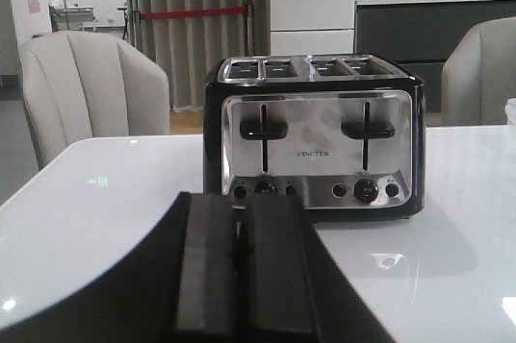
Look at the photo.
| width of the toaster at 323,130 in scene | 0.247 meters |
